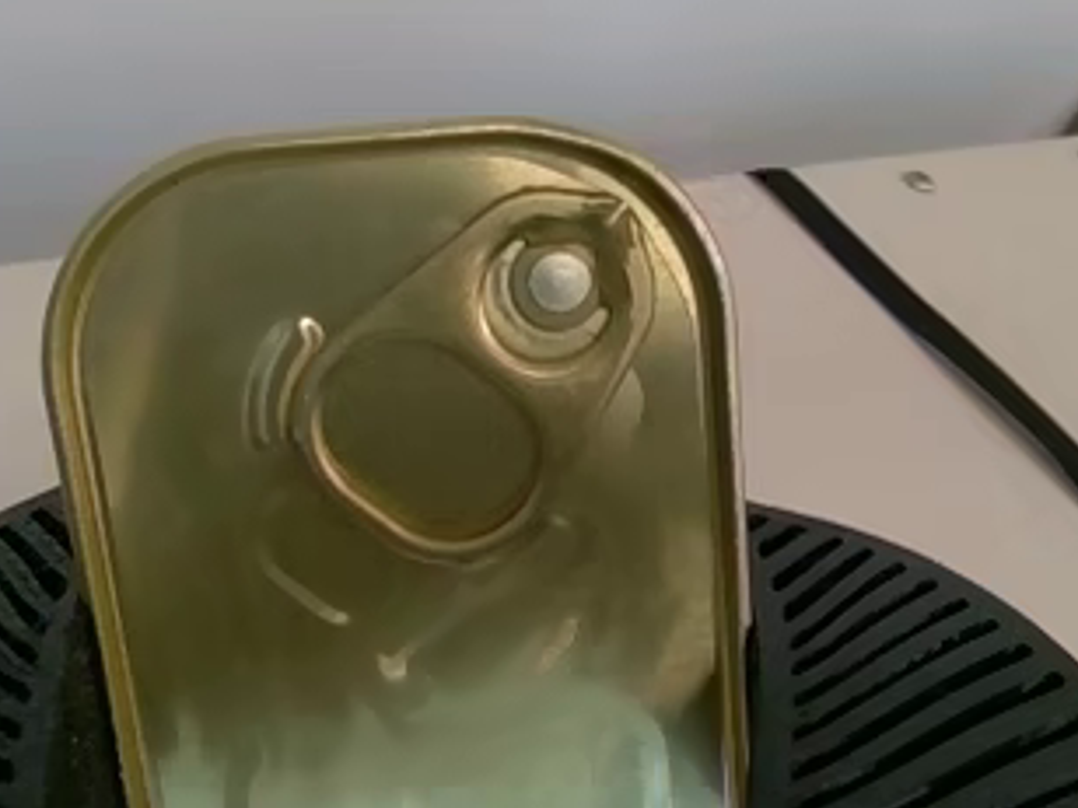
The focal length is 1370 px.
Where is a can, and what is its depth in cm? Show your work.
Position in the image: (390, 386)
Opposite edges: (111, 694), (738, 637)
Size in pixels = sqrt((738 - 111)^2 + (694 - 637)^2) = 630 px
True size ≈ 4.9 cm
Distance from the camera = focal length * true size / size in pixels = 1370 * 4.9 / 630 = 10.7 cm
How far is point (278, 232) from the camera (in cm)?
10.4
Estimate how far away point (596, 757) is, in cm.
11.0
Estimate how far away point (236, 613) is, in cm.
10.7
